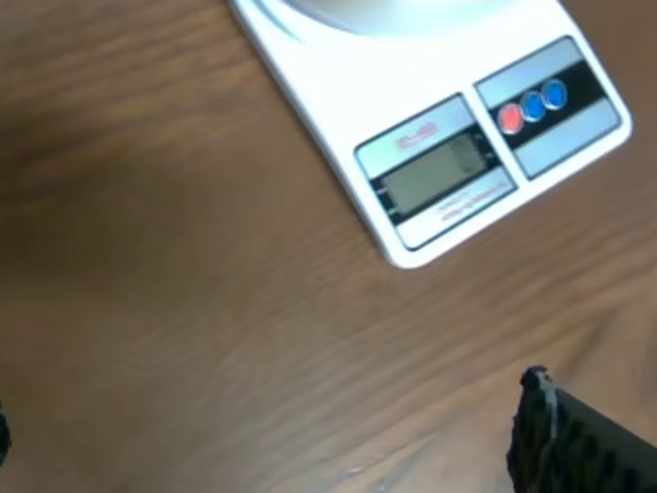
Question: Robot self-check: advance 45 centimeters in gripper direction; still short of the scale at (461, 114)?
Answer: No

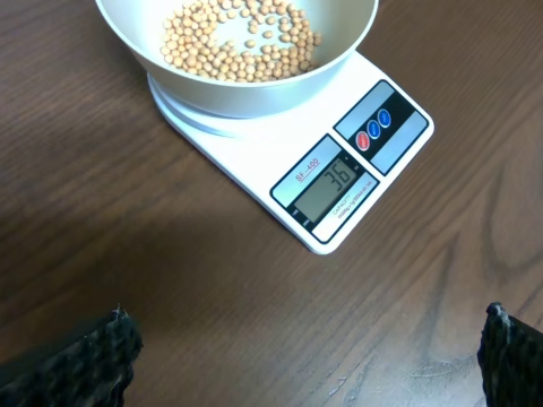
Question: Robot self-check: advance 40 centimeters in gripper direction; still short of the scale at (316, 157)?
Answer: No

